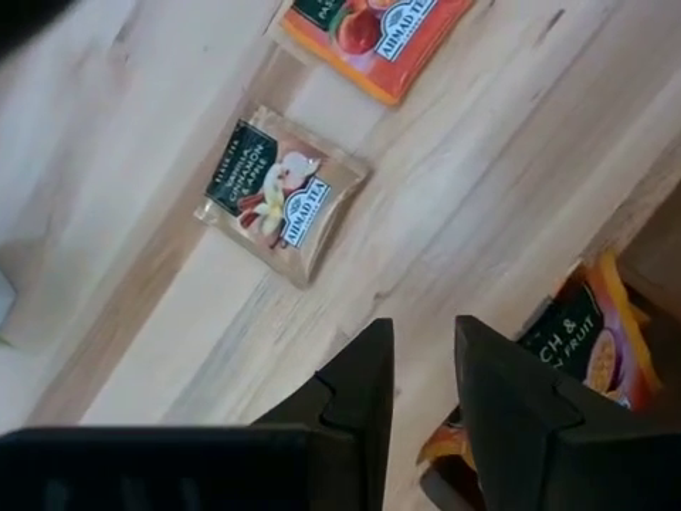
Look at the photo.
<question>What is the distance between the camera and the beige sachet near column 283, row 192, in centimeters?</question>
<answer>22.3 cm, roughly.</answer>
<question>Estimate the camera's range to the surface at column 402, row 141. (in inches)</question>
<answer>Roughly 7.9 in from the viewpoint.</answer>
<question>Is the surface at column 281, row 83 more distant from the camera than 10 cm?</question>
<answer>Yes.</answer>
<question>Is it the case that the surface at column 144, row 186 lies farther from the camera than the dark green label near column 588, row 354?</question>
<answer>Yes.</answer>
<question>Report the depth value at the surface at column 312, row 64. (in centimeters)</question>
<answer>22.3 cm or so.</answer>
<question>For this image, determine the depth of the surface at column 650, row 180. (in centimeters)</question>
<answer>The surface at column 650, row 180 sits about 11.9 cm away.</answer>
